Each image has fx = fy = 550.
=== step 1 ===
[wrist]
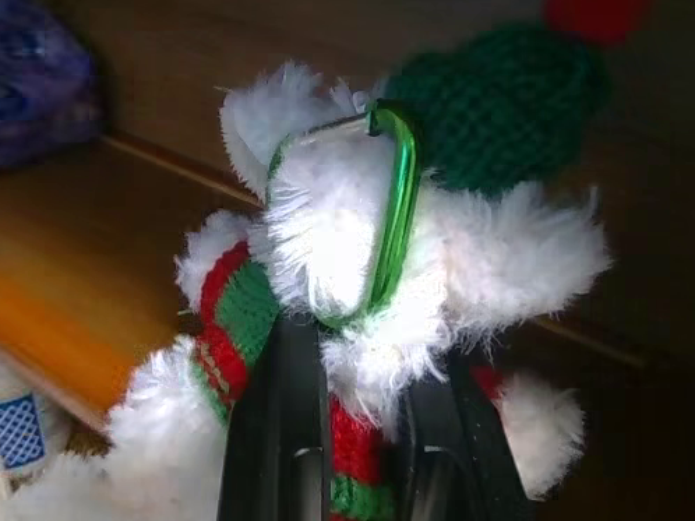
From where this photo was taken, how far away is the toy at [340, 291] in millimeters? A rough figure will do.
88 mm
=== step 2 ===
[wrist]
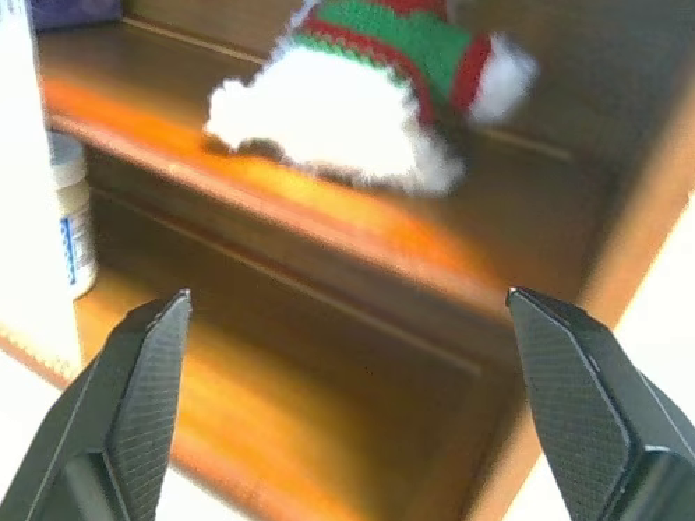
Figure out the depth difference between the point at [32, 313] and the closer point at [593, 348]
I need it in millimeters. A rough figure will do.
222 mm
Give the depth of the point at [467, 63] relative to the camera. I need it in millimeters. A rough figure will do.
230 mm
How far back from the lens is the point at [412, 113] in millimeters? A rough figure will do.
217 mm
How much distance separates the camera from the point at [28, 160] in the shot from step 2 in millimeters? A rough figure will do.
235 mm
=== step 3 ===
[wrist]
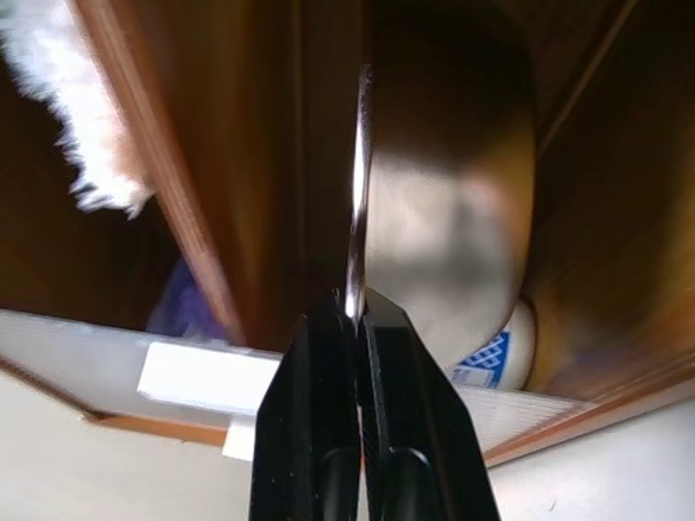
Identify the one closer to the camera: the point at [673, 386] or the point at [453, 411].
The point at [453, 411]
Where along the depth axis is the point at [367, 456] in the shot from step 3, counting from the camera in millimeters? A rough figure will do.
77 mm
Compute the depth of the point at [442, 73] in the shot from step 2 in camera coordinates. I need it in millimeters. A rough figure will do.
229 mm
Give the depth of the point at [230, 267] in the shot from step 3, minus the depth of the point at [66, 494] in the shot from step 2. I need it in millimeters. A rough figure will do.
142 mm
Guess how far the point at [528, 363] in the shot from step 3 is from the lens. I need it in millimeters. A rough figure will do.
296 mm
